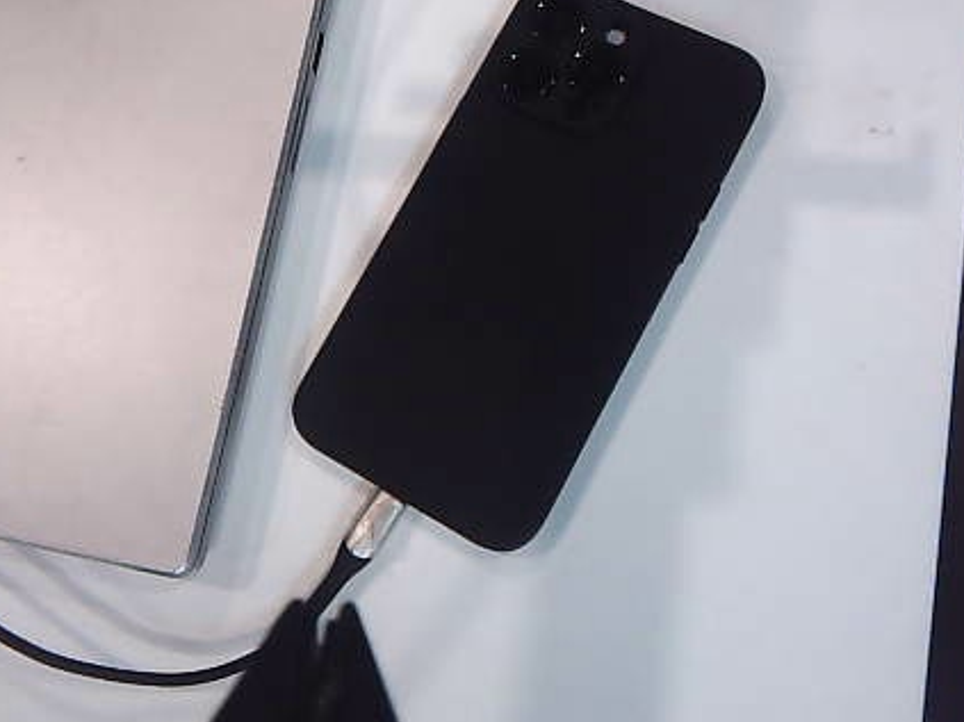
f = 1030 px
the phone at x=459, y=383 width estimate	7.8 centimeters
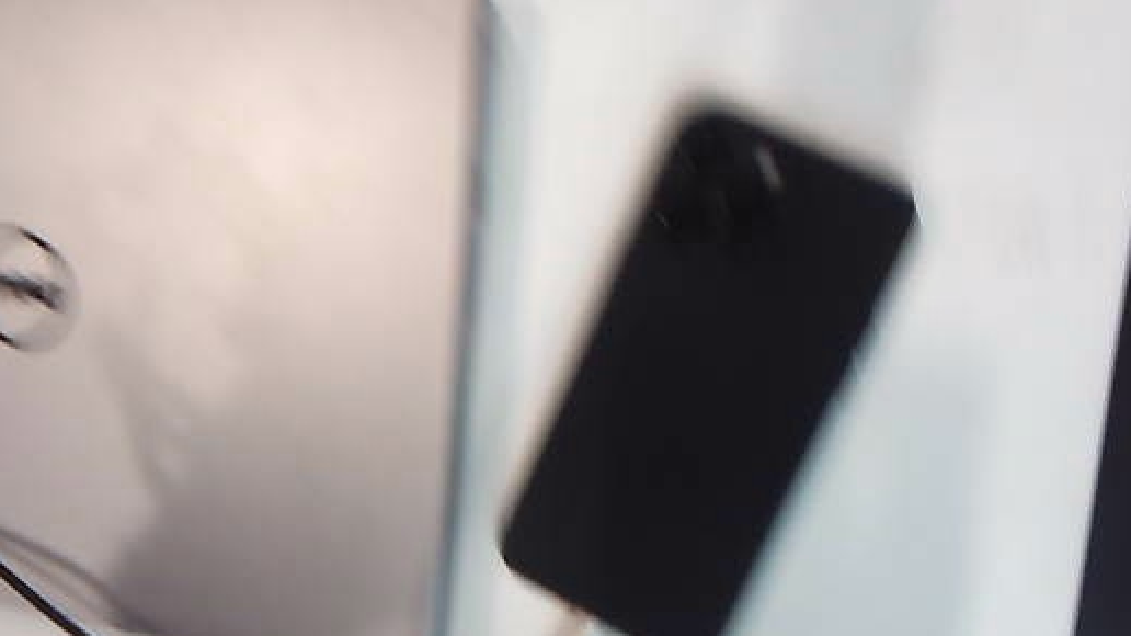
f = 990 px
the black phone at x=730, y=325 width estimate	7.3 centimeters
